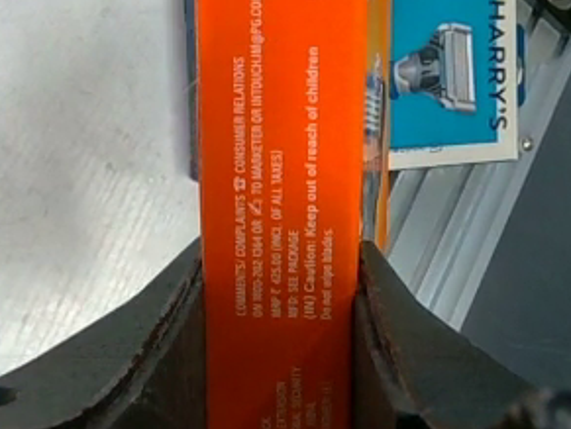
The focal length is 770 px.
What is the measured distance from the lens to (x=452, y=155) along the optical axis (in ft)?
1.382

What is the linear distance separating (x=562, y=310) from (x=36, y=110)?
363mm

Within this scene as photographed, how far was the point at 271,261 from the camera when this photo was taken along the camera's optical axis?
0.118 meters

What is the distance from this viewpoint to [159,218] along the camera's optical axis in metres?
0.383

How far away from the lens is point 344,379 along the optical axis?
83 millimetres

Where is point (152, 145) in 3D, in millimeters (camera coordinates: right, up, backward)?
(-65, 34, -377)

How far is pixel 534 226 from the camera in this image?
50.2 cm

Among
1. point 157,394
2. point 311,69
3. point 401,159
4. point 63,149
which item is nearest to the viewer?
point 157,394

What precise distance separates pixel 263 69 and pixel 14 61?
26.6 cm

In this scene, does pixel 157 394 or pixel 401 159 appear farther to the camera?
pixel 401 159

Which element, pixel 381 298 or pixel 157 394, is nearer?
pixel 157 394

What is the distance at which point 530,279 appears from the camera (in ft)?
1.656

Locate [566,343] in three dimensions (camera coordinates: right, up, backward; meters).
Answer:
(0.192, -0.088, -0.525)

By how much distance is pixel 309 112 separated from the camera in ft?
0.367

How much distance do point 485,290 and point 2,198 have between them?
29.3 centimetres

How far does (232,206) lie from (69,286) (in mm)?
268

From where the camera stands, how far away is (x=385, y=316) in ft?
0.336

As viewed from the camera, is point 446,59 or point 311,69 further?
point 446,59

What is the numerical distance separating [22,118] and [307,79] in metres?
0.268

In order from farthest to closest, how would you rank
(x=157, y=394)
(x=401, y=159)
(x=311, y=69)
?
(x=401, y=159) > (x=311, y=69) > (x=157, y=394)

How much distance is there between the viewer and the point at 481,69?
42.4 cm

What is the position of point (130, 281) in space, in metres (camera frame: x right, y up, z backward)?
(-0.074, -0.032, -0.379)
